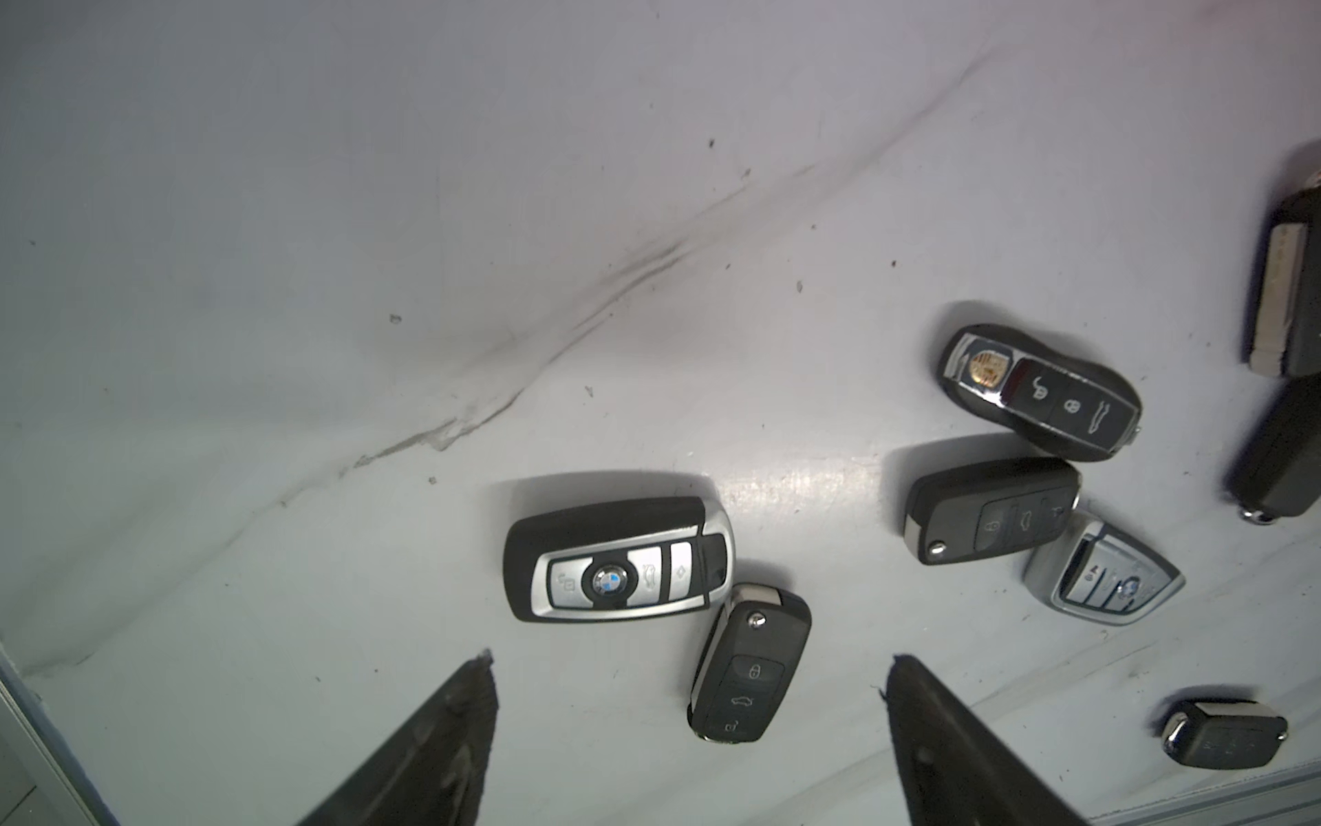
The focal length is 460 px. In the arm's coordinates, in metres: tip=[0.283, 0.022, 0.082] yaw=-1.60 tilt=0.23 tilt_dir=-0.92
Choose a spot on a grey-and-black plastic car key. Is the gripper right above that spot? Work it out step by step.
Grey-and-black plastic car key: pixel (988, 509)
Spot straight below the gripper: (647, 524)
Gap right in the picture ≈ 0.121 m
Gap up in the picture ≈ -0.005 m, after correcting for the viewing angle (in raw pixels, the point is above the landing spot)
Picture right, in the arm's axes = (cos(yaw), sin(yaw)) = (cos(-1.60), sin(-1.60)) = (-0.029, -1.000)
Picture up, in the arm's axes = (-sin(yaw), cos(yaw)) = (1.000, -0.029)
Move = gap right · picture right + gap up · picture up = 0.121 · (-0.029, -1.000) + (-0.005) · (1.000, -0.029) = (-0.009, -0.121) m
New position = tip + move = (0.283, 0.022) + (-0.009, -0.121) = (0.274, -0.099) m
Distance to move = √((-0.009)² + (-0.121)²) = 0.121 m
Lined up (within 0.02 m)? 0.121 ≥ 0.02, so no
